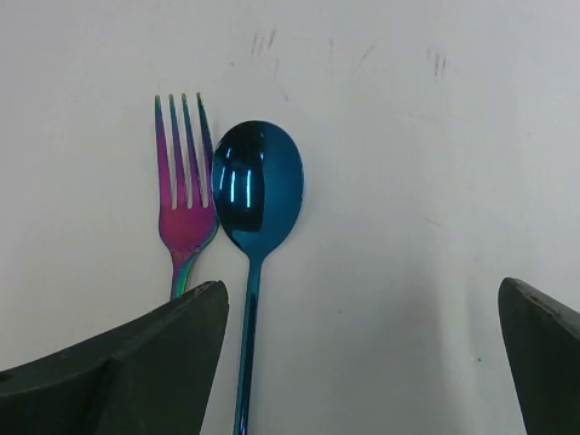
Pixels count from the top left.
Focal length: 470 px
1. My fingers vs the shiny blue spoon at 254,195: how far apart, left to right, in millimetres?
43 millimetres left
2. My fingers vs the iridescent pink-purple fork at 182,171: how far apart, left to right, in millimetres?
81 millimetres left
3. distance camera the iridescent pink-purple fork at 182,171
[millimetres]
About 215 millimetres
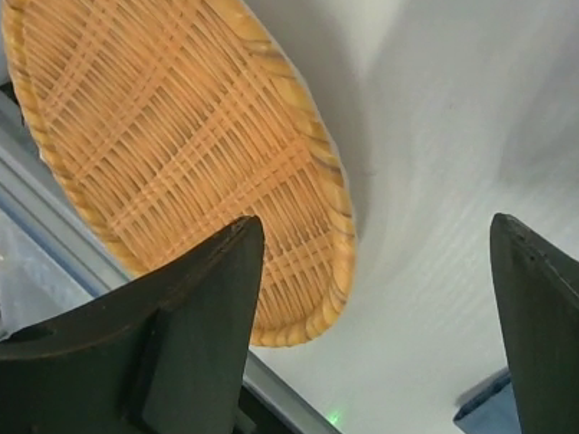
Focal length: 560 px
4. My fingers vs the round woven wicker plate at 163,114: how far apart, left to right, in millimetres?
82 millimetres left
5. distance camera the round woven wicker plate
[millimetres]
About 216 millimetres
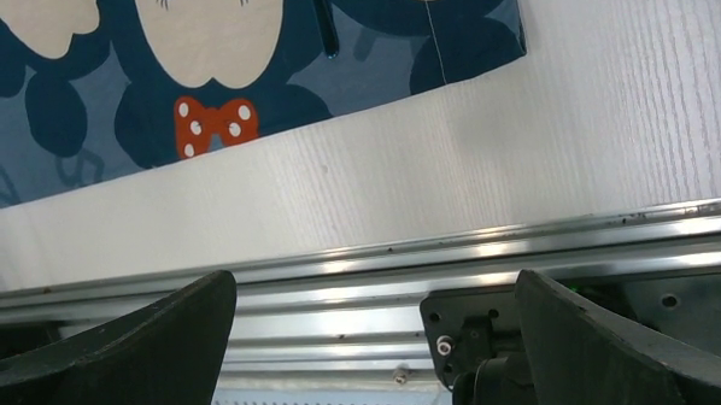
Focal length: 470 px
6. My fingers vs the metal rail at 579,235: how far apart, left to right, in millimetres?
120 millimetres right
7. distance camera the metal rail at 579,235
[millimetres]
About 282 millimetres
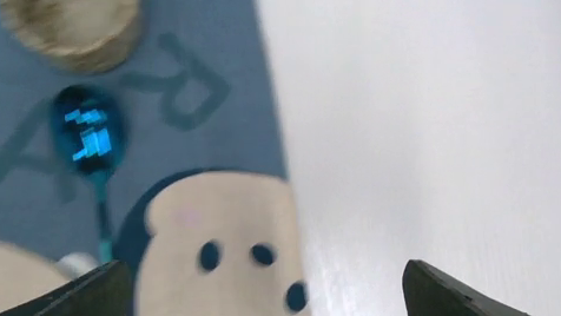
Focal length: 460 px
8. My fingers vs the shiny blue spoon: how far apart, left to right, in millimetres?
99 millimetres left
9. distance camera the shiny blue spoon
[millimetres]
About 250 millimetres
